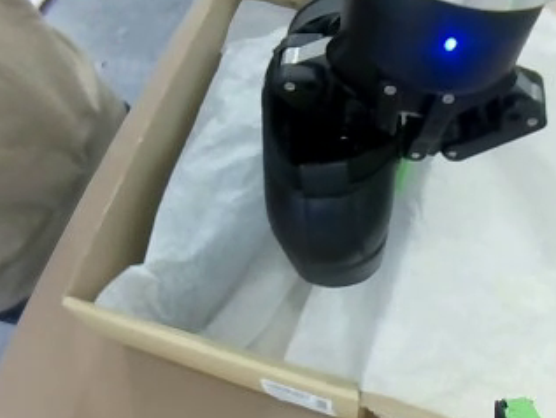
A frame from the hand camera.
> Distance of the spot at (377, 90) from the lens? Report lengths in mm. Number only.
280
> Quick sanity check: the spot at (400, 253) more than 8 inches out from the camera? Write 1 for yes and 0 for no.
1
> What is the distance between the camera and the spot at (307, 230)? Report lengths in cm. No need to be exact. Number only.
33
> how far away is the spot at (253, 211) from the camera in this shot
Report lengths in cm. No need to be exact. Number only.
50
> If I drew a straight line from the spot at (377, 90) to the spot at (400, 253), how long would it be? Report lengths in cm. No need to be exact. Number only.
16
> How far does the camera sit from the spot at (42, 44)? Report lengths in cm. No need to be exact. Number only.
64
